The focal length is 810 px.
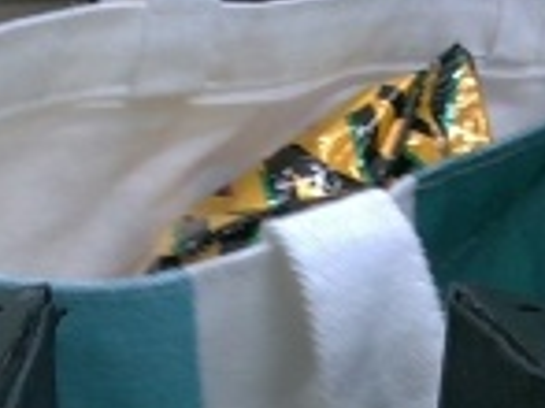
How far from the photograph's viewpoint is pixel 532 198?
0.620 ft

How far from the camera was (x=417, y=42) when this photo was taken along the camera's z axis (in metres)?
0.323

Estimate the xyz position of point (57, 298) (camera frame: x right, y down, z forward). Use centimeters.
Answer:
(-2.5, 1.1, 9.2)

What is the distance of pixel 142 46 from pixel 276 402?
0.138 meters

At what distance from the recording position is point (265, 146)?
27.7cm

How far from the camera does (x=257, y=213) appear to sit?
0.241 meters

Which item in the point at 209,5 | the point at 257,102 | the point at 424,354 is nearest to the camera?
the point at 424,354

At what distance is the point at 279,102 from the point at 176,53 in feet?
0.161

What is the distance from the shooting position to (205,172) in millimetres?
269

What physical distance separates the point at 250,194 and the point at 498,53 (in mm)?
156

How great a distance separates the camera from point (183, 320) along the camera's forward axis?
0.112 meters

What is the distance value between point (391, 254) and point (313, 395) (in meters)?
0.027

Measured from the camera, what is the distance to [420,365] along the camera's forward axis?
9.9cm

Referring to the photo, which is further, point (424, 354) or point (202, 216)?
point (202, 216)

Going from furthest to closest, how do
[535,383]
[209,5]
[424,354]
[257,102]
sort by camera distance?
[257,102], [209,5], [424,354], [535,383]

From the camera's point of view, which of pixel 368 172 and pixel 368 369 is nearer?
pixel 368 369

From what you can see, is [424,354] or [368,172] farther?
[368,172]

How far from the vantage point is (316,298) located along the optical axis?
0.110 meters

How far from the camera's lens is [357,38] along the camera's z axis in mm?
298

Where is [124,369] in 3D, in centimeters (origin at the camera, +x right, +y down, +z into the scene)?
(-2.0, 2.2, 10.4)

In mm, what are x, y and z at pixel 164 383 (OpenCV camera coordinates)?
(-16, 26, 115)

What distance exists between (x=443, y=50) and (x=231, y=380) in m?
0.243

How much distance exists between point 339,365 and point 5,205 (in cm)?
14.6
